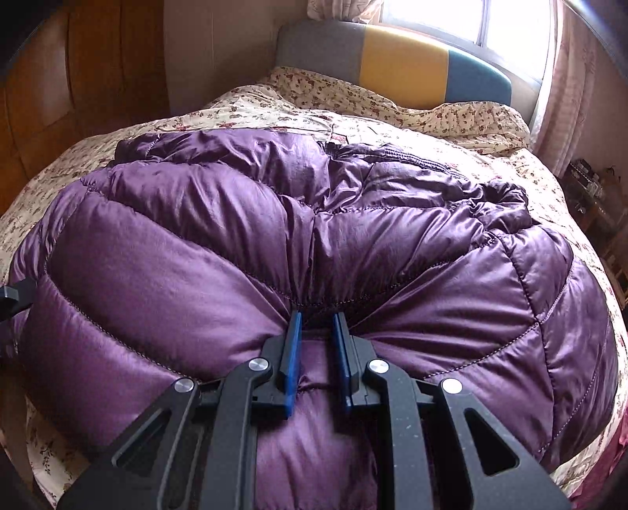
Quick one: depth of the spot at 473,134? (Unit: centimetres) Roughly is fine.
80 cm
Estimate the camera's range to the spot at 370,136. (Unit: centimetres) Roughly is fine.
37 cm
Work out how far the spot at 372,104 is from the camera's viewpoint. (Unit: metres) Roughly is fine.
0.80 m
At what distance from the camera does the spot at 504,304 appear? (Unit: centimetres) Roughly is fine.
10 cm
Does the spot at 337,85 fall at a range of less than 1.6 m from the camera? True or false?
true
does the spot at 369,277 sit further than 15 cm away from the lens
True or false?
false
